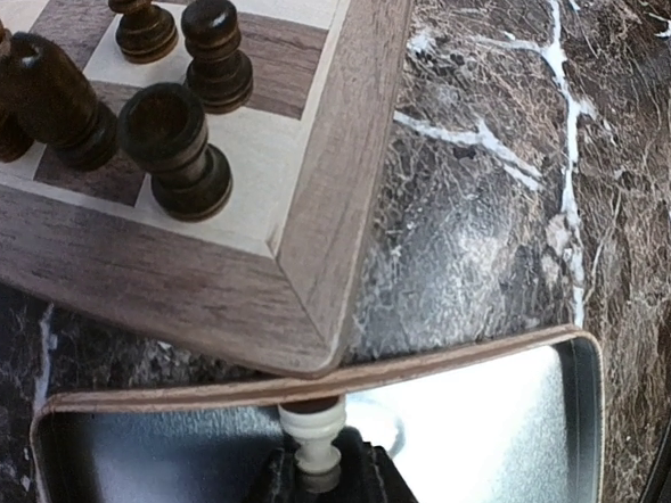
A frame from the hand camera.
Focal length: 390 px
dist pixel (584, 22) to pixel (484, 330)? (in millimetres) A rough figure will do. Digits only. 173
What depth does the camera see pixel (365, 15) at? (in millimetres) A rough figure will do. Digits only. 96
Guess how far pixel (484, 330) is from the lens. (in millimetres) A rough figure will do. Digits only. 111
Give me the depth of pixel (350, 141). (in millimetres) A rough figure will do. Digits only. 88
